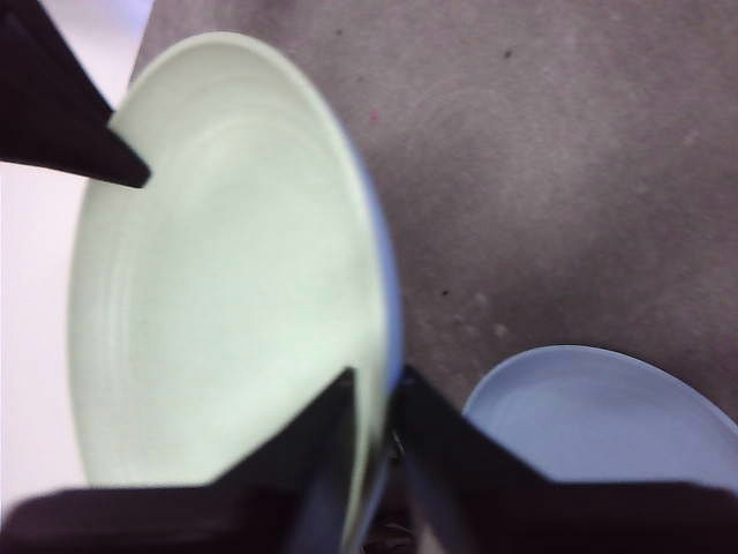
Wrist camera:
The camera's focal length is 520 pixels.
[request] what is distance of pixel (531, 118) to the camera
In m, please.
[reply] About 0.319 m
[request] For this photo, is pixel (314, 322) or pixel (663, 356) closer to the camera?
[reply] Pixel (314, 322)
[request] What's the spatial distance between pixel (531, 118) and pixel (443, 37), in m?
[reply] About 0.096 m
